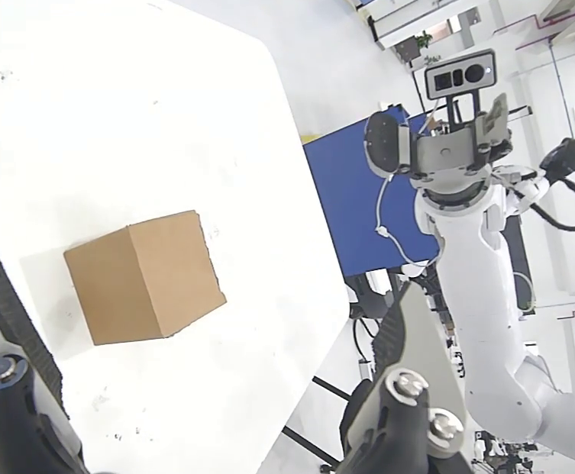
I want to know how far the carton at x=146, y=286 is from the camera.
9.4 in

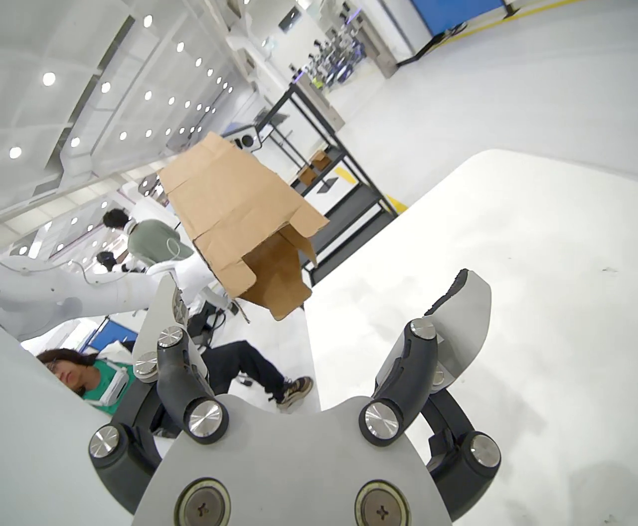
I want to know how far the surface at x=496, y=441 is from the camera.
9.7 in

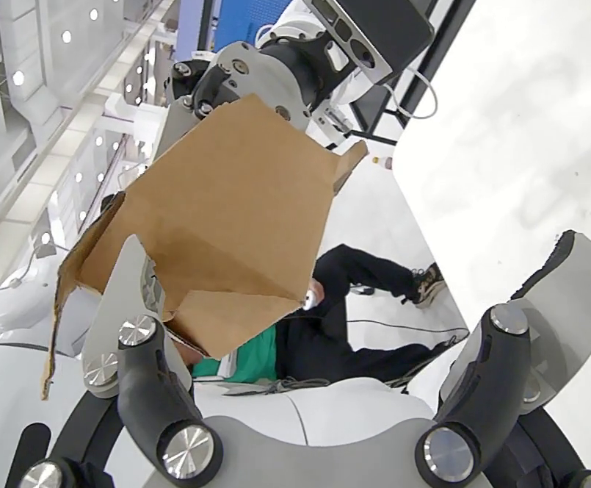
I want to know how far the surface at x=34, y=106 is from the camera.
166.8 in

